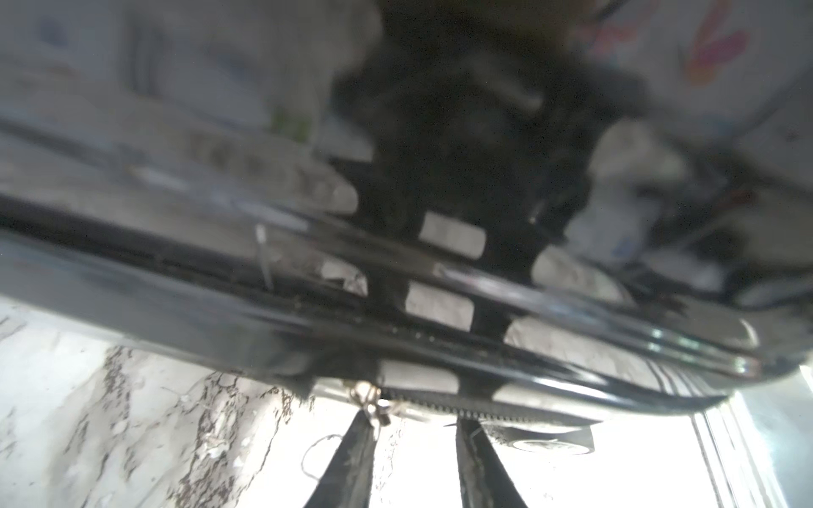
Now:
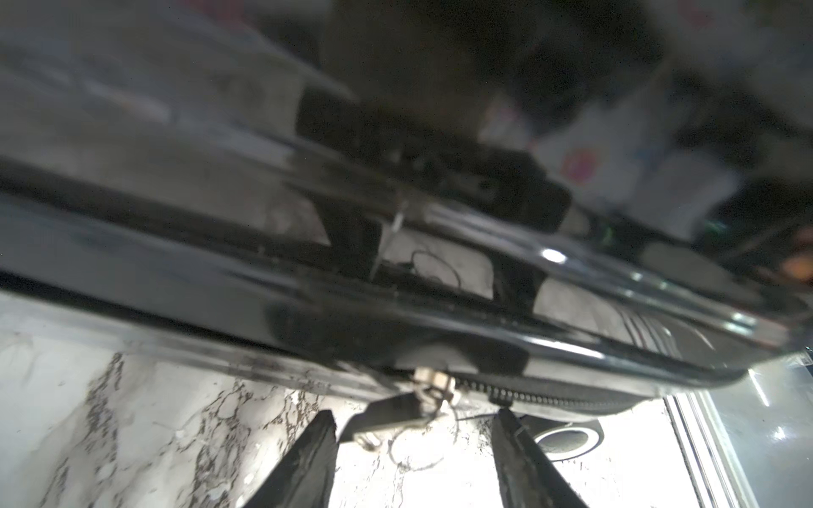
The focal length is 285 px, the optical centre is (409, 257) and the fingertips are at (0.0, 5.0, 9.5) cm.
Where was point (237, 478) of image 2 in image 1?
[235, 440]
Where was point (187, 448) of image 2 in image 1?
[191, 411]
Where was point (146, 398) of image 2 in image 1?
[156, 366]
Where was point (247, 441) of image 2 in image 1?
[245, 408]
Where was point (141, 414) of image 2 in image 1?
[151, 379]
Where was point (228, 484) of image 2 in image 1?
[226, 445]
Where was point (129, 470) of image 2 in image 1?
[140, 427]
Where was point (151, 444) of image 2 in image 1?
[159, 406]
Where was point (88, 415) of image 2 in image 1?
[105, 378]
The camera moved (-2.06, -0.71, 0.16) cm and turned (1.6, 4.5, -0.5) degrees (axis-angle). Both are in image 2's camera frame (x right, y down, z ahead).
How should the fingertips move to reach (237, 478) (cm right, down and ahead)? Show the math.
Match in image 1: (235, 440)
Lens distortion: small
Without the rotation = (235, 440) rotated by (-1.6, -4.5, 0.5) degrees = (197, 460)
Shift in x = 197 - 237 = -40 px
Pixels from centre = 197 - 409 = -212 px
Depth = (focal length · move right - pixels from centre · move ahead) / shift = (285 · (-2.06) - (-212) · 0.16) / (-40) = (-587.1 - (-33.92)) / (-40) = -553.18 / (-40) = 13.8 cm
Right of the camera ≈ -8.4 cm
Down from the camera ≈ 10.0 cm
Offset = (right, down, depth) - fingertips = (-8.4, 10.0, 13.8) - (0.0, 5.0, 9.5) = (-8.4, 5.0, 4.3) cm
Between the fingers? no
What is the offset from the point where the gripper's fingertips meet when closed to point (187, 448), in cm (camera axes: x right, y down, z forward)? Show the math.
Match in image 1: (191, 411)
Lens distortion: small
Without the rotation = (191, 411) rotated by (-1.6, -4.5, 0.5) degrees = (148, 430)
Shift in x = 148 - 187 = -39 px
Pixels from centre = 148 - 409 = -261 px
Depth = (focal length · move right - pixels from centre · move ahead) / shift = (285 · (-2.06) - (-261) · 0.16) / (-39) = (-587.1 - (-41.76)) / (-39) = -545.34 / (-39) = 14.0 cm
Right of the camera ≈ -11.0 cm
Down from the camera ≈ 8.8 cm
Offset = (right, down, depth) - fingertips = (-11.0, 8.8, 14.0) - (0.0, 5.0, 9.5) = (-11.0, 3.8, 4.5) cm
Between the fingers? no
